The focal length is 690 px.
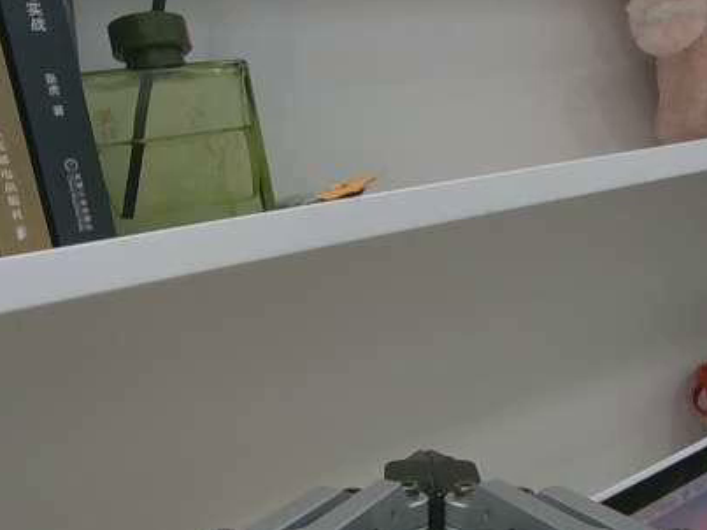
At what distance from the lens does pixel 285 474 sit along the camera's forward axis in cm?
52.2

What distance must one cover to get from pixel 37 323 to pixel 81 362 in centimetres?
3.7

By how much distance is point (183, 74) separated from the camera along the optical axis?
372 millimetres

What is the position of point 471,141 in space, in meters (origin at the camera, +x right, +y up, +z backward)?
(0.104, 0.108, -0.611)

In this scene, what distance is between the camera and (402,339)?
572 mm

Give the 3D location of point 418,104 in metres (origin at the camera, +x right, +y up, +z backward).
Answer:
(0.055, 0.134, -0.588)

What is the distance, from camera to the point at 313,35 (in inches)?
21.59

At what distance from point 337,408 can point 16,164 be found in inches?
12.79

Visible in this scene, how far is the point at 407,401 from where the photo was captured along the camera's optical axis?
572mm

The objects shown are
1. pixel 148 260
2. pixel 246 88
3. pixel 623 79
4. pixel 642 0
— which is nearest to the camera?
pixel 148 260

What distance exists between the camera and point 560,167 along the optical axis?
13.42 inches

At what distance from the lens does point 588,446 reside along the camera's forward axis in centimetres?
66.0

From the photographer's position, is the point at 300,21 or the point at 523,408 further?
the point at 523,408

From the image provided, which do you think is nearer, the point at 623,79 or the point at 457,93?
the point at 457,93

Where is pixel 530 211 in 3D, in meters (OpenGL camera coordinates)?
(0.165, 0.049, -0.639)

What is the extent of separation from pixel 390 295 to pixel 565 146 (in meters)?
0.240

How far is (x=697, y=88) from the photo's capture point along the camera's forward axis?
61.2 cm

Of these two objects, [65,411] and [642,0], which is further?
[642,0]

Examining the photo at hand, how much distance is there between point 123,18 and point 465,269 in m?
0.343

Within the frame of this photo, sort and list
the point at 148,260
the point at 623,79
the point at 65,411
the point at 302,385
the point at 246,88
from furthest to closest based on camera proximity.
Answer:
the point at 623,79 > the point at 302,385 > the point at 65,411 > the point at 246,88 > the point at 148,260

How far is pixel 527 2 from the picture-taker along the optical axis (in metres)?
0.645

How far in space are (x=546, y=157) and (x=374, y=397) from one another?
281 millimetres

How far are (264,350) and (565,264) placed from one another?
30.9 cm
